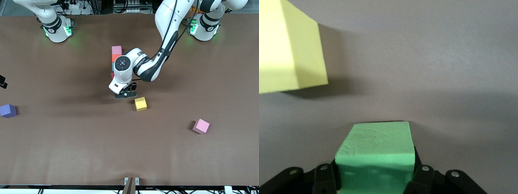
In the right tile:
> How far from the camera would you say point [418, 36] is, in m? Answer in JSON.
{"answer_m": 0.161}
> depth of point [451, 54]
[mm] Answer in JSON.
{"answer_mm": 164}
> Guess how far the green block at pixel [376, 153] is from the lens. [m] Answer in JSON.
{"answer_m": 0.113}
